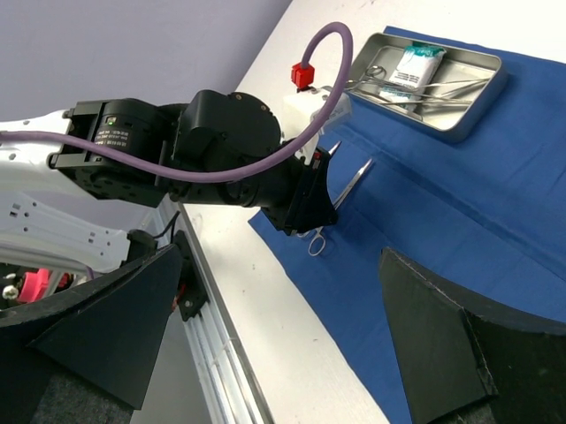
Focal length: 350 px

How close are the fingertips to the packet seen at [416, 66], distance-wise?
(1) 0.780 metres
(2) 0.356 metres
(2) 0.356 metres
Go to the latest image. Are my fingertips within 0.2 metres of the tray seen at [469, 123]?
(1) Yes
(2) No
(2) No
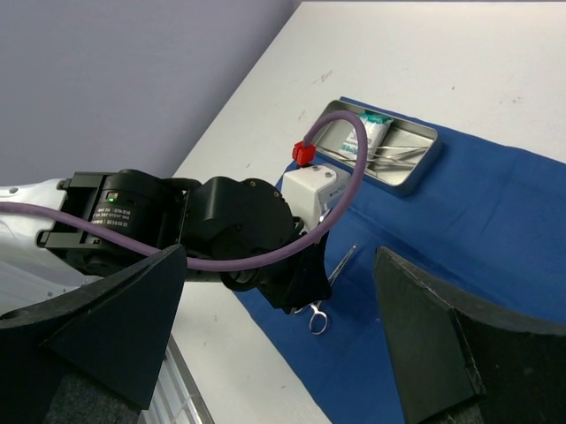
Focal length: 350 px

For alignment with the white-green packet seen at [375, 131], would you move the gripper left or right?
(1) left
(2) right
(2) right
